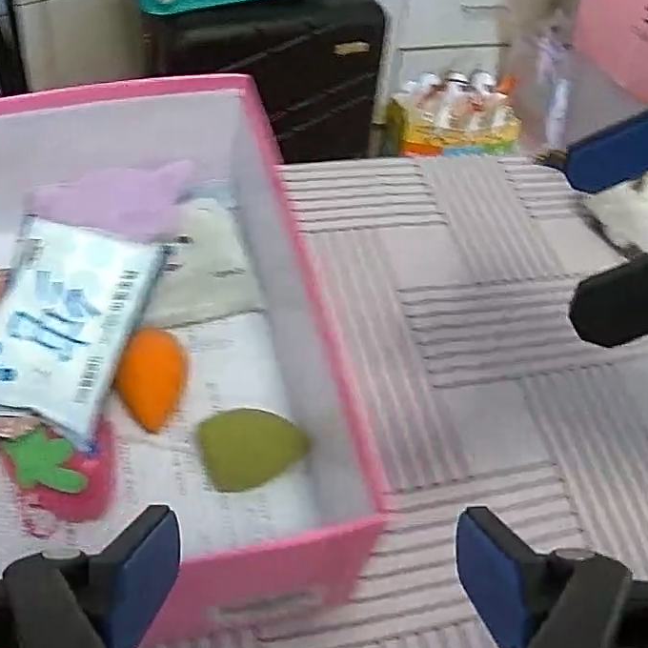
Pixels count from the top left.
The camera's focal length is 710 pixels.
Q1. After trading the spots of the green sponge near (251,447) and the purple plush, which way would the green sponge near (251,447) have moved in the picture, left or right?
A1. left

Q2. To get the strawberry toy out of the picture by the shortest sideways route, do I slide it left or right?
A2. left

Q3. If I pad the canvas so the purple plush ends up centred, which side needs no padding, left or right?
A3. right

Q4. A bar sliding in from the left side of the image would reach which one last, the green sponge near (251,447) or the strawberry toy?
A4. the green sponge

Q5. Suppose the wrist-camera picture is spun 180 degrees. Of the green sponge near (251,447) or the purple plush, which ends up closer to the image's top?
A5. the green sponge

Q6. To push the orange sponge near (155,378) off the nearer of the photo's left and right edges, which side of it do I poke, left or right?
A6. right

